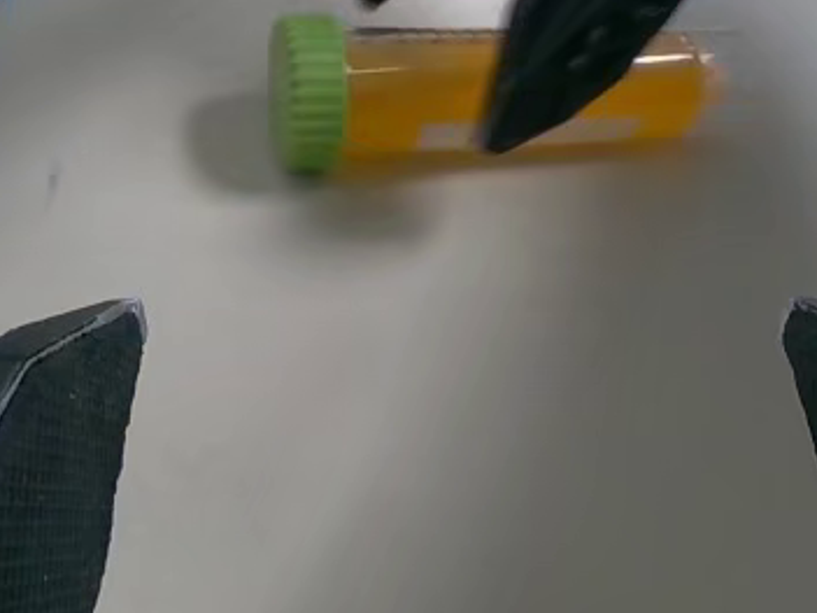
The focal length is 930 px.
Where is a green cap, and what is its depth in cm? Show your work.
Location: (310, 85)
Edges: (308, 15), (308, 173)
Apparent size = 173 - 15 = 158 px
True size: about 3.4 cm
Distance from the camera = focal length * true size / apparent size = 930 * 3.4 / 158 = 20.0 cm
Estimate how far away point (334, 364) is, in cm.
17.3
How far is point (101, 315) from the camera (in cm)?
9.0
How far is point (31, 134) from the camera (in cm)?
21.1
